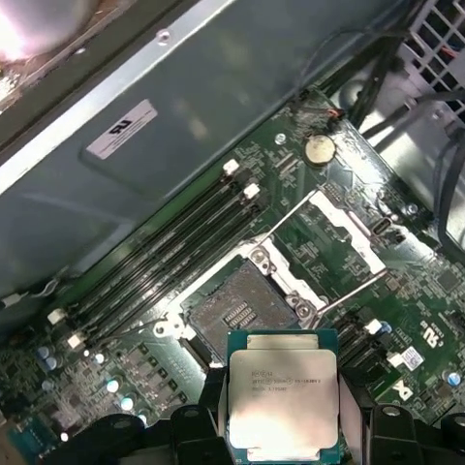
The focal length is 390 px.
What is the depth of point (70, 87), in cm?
11.4
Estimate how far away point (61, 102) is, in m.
0.115
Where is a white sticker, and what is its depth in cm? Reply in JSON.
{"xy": [123, 130], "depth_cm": 15.5}
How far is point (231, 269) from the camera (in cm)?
25.7
